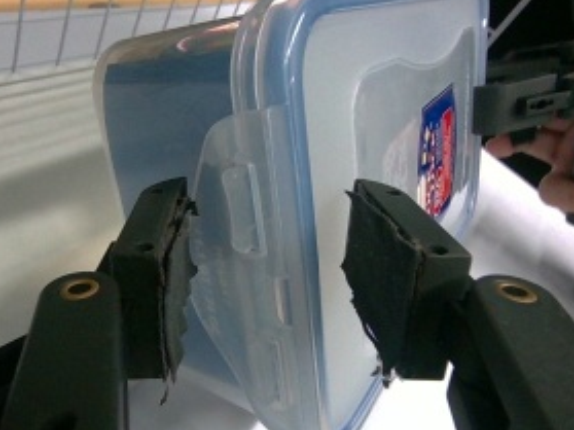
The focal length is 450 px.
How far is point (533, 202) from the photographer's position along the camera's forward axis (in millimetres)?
458

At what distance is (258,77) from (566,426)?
7.0 centimetres

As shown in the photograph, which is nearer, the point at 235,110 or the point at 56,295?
the point at 56,295

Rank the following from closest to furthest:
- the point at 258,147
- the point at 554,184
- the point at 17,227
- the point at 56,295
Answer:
1. the point at 56,295
2. the point at 258,147
3. the point at 17,227
4. the point at 554,184

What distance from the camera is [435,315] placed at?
3.04 inches

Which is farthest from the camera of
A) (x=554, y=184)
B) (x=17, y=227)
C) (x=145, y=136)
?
(x=554, y=184)

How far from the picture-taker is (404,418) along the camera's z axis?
0.696ft

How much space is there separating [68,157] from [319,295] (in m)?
0.145

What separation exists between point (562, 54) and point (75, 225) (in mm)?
284

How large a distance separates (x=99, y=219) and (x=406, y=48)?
0.136 metres

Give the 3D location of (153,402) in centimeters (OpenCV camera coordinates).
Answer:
(-4.8, 6.7, 15.7)

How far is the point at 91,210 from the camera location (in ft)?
0.593

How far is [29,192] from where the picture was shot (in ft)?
0.559

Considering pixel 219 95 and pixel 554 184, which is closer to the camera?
pixel 219 95

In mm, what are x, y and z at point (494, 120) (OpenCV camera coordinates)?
(99, -46, 228)

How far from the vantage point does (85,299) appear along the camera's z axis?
0.209 feet

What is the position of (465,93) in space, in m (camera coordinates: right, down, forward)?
(0.085, -0.059, 0.227)

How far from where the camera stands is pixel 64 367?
52 millimetres

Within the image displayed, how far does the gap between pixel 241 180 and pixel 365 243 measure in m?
0.029

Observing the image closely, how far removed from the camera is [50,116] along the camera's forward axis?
20.2 centimetres

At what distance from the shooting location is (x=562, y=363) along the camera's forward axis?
5.9 centimetres

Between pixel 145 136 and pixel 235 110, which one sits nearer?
pixel 235 110

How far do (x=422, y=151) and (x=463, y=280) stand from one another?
0.123 metres
